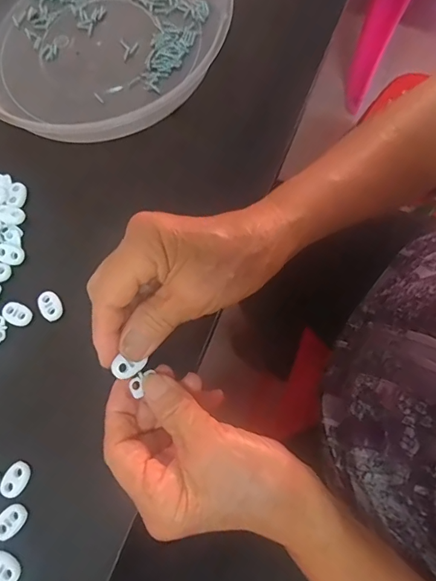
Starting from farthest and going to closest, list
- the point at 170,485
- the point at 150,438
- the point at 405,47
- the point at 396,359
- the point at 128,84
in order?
the point at 405,47, the point at 128,84, the point at 396,359, the point at 150,438, the point at 170,485

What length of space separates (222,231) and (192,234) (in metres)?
0.016

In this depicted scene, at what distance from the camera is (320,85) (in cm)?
117.8

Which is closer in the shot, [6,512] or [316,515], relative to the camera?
[316,515]

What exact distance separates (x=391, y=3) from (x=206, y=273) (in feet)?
3.679

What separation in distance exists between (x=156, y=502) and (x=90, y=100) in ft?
1.061

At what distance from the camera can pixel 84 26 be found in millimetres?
402

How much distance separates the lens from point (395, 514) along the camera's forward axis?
328 mm

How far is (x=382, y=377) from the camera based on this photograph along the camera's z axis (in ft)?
1.135

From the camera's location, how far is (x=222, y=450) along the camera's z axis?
0.216m

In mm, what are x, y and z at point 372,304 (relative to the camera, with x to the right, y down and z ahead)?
(147, 14, 432)

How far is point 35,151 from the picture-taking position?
354 millimetres

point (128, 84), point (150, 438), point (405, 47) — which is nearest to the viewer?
point (150, 438)

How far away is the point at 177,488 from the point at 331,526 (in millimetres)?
83

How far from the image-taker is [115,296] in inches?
8.97

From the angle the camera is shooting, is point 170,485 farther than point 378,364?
No

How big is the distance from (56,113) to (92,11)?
0.115 metres

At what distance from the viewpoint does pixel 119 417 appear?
0.238 metres

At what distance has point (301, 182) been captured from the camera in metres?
0.258

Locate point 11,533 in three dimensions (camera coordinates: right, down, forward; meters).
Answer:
(-0.129, 0.151, 0.262)

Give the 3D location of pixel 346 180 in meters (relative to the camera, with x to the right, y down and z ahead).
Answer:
(0.073, -0.063, 0.260)

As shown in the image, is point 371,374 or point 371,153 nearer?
point 371,153

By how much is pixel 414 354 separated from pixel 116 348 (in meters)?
0.218
